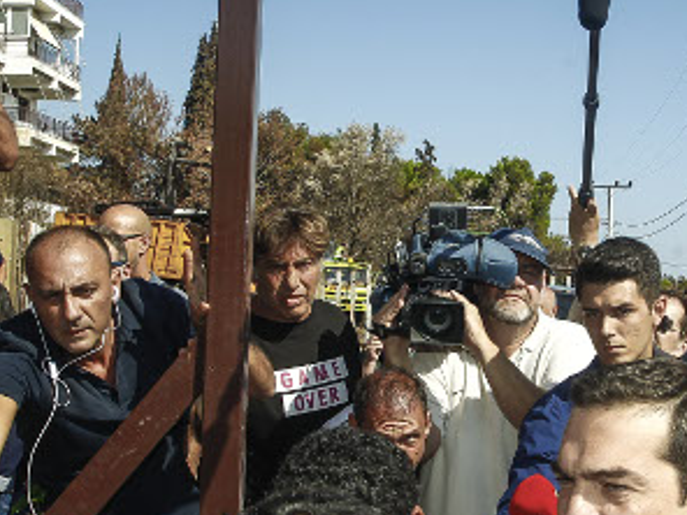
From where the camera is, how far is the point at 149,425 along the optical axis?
3.12 metres

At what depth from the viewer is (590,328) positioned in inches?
159

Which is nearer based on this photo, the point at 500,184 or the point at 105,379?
the point at 105,379

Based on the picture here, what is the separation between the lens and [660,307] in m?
4.46

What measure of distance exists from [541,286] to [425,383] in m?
0.99

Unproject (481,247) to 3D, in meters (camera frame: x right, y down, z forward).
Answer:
(0.53, -0.04, 4.39)

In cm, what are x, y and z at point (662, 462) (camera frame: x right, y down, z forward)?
(57, 37, 202)

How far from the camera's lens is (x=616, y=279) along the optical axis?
4005 mm

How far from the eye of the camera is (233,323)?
314 cm

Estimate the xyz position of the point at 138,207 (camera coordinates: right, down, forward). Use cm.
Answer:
(-118, -29, 698)

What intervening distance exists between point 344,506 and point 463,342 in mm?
2587

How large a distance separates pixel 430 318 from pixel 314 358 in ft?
1.69

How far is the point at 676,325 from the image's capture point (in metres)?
4.93

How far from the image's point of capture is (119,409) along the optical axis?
382 cm

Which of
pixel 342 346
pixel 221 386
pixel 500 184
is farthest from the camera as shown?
pixel 500 184

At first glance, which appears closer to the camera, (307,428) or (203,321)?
(203,321)

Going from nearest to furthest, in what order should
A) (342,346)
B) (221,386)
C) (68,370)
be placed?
1. (221,386)
2. (68,370)
3. (342,346)

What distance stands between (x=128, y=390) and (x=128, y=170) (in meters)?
34.5

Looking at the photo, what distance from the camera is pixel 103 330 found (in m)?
3.82

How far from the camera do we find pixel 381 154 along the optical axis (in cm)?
4103

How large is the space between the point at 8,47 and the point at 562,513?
59401mm

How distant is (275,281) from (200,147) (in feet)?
115
